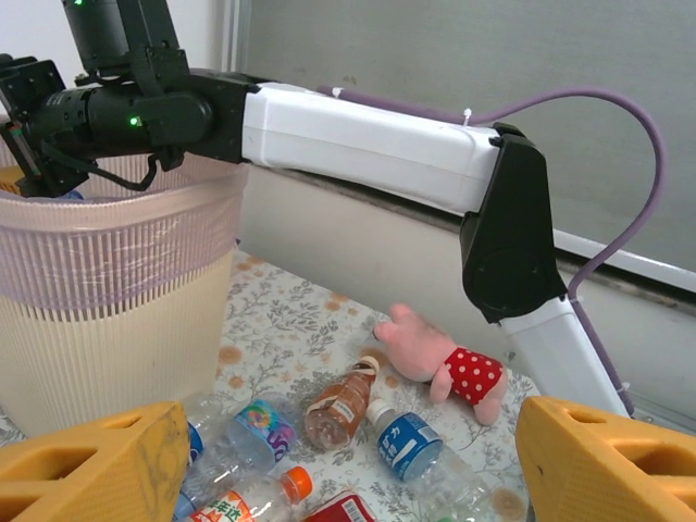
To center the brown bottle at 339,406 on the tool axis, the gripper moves 0.9 cm to the left and 28.3 cm down.
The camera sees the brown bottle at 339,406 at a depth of 48.3 cm.
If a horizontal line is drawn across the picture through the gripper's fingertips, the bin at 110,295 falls above it.
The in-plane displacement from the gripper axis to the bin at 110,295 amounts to 18.8 cm to the left and 9.6 cm down.
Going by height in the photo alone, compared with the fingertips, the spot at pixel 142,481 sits lower.
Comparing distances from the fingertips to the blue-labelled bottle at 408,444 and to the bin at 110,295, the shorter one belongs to the bin.
